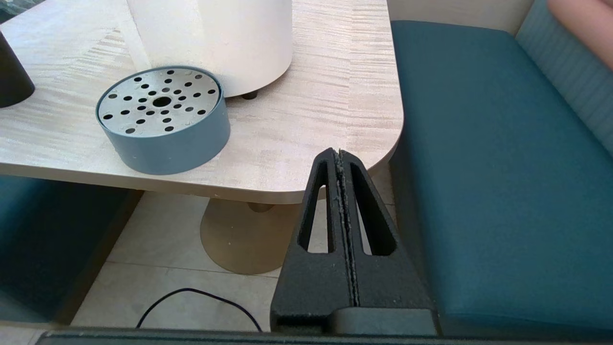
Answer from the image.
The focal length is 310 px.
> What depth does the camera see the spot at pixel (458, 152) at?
77.5 cm
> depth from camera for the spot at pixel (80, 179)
31.1 cm
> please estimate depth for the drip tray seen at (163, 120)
28.9 cm
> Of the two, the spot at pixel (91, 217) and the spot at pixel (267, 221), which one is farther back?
The spot at pixel (267, 221)
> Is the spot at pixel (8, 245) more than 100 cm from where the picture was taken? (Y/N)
N
